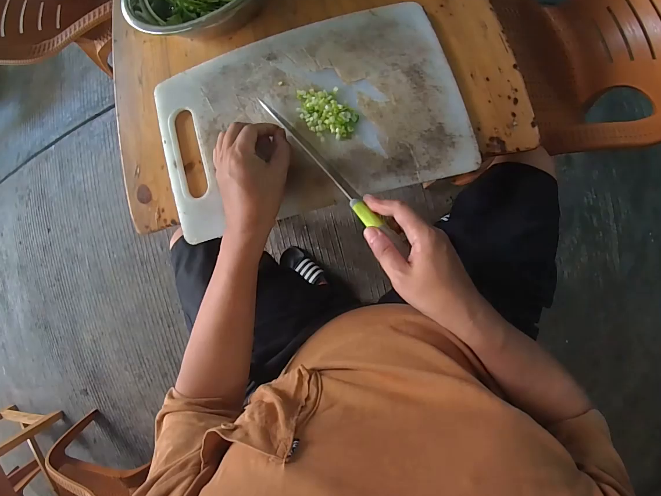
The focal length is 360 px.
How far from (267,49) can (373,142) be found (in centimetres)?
19.4

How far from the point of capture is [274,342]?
0.497 meters

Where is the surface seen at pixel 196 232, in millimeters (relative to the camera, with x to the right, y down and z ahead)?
(-174, -22, 447)

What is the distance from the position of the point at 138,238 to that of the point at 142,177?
73.7 centimetres

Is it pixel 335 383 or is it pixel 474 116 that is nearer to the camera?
pixel 335 383

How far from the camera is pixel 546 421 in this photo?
28.5cm

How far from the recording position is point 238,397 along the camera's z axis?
1.272 ft

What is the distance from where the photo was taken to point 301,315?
20.35 inches

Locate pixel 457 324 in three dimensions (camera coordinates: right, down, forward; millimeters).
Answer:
(121, 70, 319)

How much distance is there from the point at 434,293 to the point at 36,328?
1668 mm

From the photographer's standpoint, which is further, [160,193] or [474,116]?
[160,193]

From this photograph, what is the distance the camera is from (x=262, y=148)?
410mm

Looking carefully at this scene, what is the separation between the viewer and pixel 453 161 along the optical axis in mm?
410

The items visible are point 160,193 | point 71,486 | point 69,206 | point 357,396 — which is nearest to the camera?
point 357,396

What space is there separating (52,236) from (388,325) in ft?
4.659

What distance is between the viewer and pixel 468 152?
40.5 centimetres

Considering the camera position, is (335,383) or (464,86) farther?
(464,86)

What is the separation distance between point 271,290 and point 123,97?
0.403 meters

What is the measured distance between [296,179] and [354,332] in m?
0.194

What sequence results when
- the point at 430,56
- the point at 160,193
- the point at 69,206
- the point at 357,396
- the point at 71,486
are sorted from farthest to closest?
1. the point at 69,206
2. the point at 71,486
3. the point at 160,193
4. the point at 430,56
5. the point at 357,396

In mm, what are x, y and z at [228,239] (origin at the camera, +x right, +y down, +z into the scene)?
(-114, -10, 391)

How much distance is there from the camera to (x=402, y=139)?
16.33 inches

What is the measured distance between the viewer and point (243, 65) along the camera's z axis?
0.429 meters
